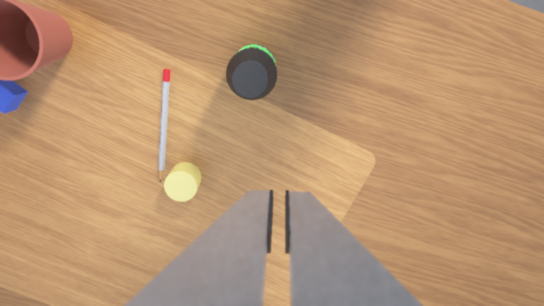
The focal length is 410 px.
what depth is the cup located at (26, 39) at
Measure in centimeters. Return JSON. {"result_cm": 44.3}
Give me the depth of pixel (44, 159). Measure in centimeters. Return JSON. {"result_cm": 48.8}
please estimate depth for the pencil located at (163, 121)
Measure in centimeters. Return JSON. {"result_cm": 46.8}
